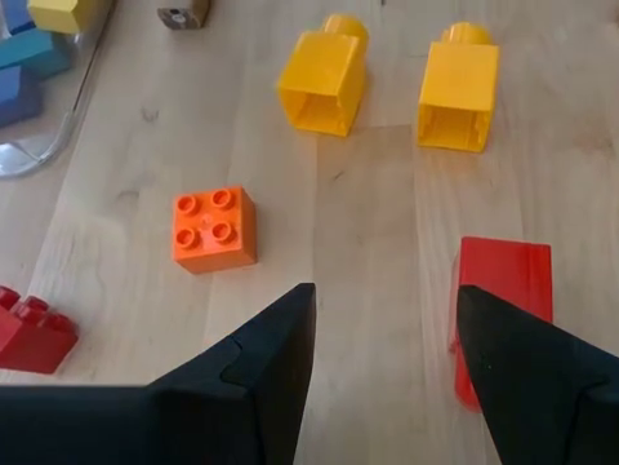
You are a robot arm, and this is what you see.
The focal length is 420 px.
Would a small pan to the left move the red block at pixel (x=507, y=271) closer to the edge of the picture?
=> yes
Would cropping away the left half of the photo leave the red block at pixel (x=507, y=271) in it?
=> yes
Should a person facing the camera turn left to look at the orange block at pixel (x=213, y=231)?
=> no
